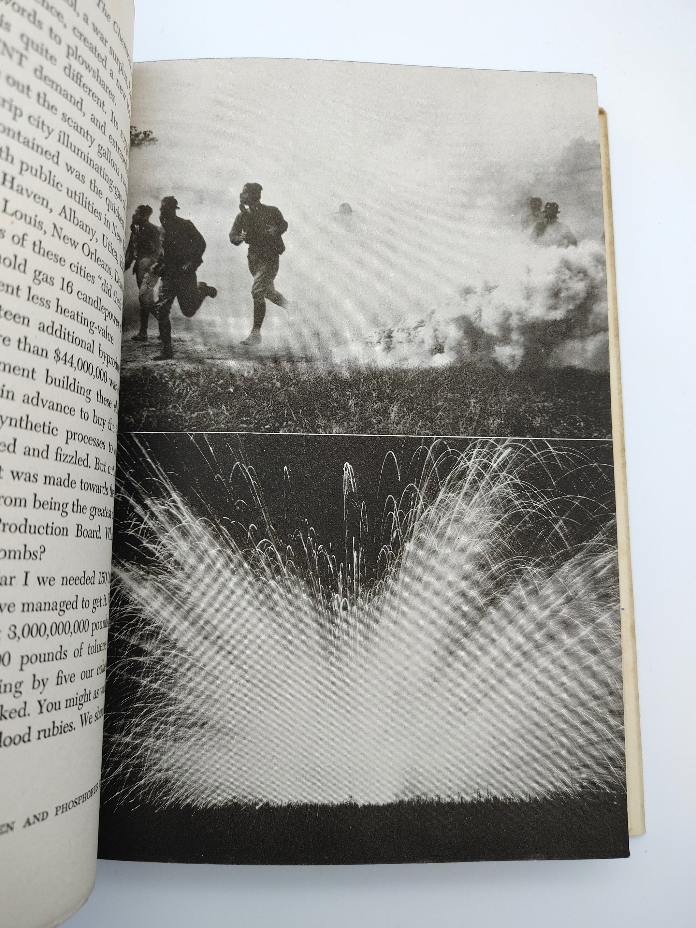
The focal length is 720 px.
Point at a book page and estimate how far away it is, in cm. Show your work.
Location: (367, 471)
Endpoints: (361, 861), (367, 65)
Span in the image = sqrt((367 - 361)**2 + (861 - 65)**2) = 796 px
Actual span ~ 20.8 cm
Depth = focal length * actual span / span in the image = 720 * 20.8 / 796 = 18.8 cm
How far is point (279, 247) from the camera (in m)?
0.193
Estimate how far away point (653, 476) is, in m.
0.202
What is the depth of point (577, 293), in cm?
19.8
